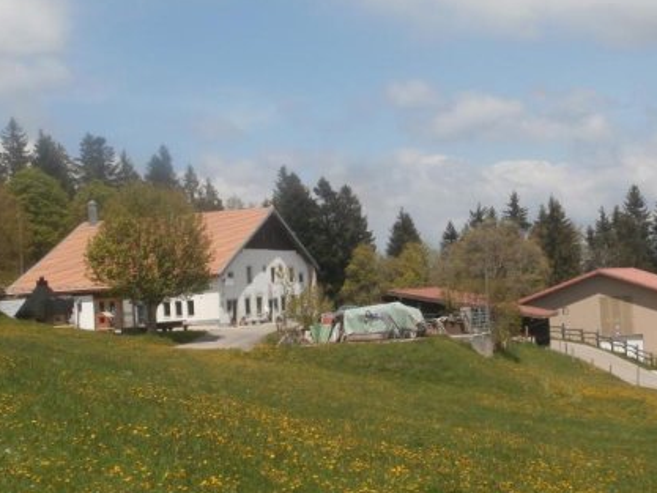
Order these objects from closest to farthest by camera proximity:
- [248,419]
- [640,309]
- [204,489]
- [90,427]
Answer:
[204,489] → [90,427] → [248,419] → [640,309]

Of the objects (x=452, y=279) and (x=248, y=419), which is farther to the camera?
(x=452, y=279)

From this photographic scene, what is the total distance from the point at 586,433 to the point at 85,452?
17481 millimetres

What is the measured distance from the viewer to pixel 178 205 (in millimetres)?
70679

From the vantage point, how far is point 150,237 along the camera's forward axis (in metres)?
48.3

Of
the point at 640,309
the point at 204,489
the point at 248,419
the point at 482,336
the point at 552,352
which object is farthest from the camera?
the point at 640,309

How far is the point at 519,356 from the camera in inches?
2201

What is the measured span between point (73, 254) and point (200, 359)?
41.0m

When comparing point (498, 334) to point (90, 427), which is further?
point (498, 334)

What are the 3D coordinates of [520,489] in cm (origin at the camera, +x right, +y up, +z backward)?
(334, -422, -1548)

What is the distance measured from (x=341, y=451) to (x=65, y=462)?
557 cm

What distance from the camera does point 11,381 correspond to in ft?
56.7

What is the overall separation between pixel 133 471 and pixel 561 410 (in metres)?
23.1

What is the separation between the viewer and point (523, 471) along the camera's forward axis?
17288 mm

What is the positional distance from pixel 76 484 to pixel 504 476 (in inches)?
335

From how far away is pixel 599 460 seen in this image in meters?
20.4

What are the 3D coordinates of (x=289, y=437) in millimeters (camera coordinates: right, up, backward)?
(-718, -3479, -16325)

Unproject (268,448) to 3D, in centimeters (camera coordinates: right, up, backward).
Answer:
(-99, -335, -1488)

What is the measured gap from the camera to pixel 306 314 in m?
46.5

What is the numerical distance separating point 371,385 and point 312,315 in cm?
1500

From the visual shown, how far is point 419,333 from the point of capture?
47694mm

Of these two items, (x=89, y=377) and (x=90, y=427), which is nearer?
(x=90, y=427)

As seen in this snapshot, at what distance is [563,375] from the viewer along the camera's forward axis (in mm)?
50247
